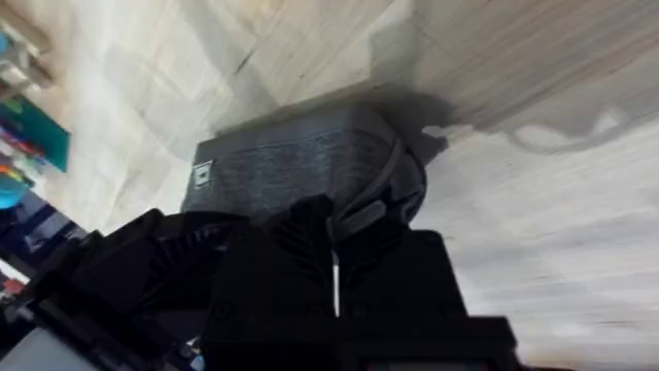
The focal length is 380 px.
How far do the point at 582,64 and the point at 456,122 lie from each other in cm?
7.1

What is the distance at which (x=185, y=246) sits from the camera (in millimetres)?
223

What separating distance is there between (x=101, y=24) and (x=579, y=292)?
1.463 ft

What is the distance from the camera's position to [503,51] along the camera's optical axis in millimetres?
192

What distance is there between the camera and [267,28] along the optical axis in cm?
24.5

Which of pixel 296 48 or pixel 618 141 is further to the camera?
pixel 296 48

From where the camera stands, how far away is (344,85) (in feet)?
0.824

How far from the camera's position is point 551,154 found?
221 mm

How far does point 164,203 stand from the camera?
53.6cm

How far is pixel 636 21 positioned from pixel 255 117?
0.250 metres

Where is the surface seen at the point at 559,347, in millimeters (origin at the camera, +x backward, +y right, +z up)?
(-358, 215, -160)

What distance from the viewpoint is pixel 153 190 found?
1.704ft

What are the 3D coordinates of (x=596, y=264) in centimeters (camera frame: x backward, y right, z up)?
(-26.5, 18.5, -6.0)

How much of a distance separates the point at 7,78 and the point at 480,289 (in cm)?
59.2

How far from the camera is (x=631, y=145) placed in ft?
0.648

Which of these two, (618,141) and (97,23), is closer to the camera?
(618,141)

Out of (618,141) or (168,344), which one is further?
(168,344)

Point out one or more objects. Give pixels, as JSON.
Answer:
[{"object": "zipper", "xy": [383, 191]}]
